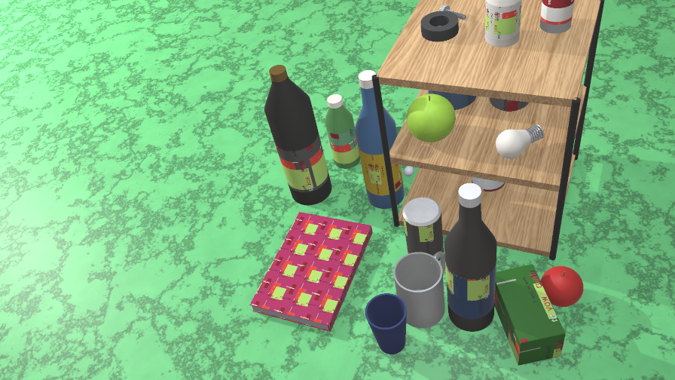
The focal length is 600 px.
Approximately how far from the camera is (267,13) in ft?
6.014

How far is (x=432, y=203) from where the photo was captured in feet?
3.403

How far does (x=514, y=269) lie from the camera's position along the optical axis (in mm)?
978

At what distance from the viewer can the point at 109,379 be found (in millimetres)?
1044

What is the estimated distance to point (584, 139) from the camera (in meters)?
1.249

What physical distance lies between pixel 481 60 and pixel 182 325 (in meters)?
0.695

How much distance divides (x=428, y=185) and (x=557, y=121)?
11.30 inches

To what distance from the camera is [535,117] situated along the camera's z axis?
104.9cm

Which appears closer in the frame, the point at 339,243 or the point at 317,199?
the point at 339,243

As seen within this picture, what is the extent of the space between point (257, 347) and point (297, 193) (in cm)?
33.4

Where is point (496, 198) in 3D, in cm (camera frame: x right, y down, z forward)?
(30.9, 1.7, 116.1)

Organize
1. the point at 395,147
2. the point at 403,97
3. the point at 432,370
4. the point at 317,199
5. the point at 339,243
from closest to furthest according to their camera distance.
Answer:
the point at 432,370, the point at 395,147, the point at 339,243, the point at 317,199, the point at 403,97

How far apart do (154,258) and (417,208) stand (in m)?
0.554

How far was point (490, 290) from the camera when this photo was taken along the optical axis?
0.922 metres

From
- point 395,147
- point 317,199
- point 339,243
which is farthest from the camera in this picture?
point 317,199

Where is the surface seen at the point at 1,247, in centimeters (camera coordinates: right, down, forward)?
(-73.9, 12.7, 131.7)

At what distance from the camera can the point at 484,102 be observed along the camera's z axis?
1.101 metres

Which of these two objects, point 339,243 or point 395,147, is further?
point 339,243

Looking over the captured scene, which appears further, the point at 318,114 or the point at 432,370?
the point at 318,114

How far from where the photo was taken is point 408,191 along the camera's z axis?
1230mm

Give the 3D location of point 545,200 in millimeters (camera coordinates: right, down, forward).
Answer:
(394, 21, 1138)

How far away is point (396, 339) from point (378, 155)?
0.338 m

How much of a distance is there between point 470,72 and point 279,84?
34.7 cm
